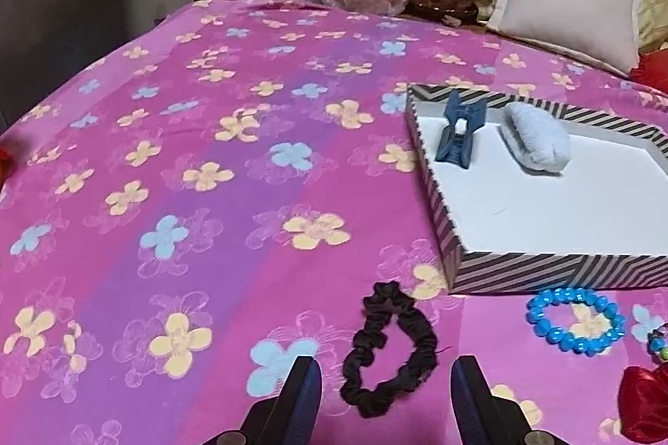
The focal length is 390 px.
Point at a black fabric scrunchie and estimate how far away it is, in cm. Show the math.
Position in the image: (388, 302)
Edge pixels: (352, 340), (435, 366)
Apparent span = √((435 - 352)² + (366 - 340)²) = 87 px
Real span ≈ 4.4 cm
Distance from the camera = focal length × real span / apparent span = 390 × 4.4 / 87 = 19.7 cm
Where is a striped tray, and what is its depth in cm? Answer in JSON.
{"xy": [474, 273], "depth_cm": 21.8}
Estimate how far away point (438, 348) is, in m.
0.211
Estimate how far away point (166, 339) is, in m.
0.195
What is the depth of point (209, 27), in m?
0.518
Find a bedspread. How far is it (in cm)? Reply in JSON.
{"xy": [200, 213], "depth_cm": 26.1}
